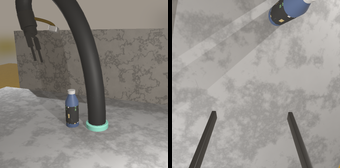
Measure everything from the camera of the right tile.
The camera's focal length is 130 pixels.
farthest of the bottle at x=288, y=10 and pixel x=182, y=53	pixel x=182, y=53
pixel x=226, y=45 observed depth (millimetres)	345
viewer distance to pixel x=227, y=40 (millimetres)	342
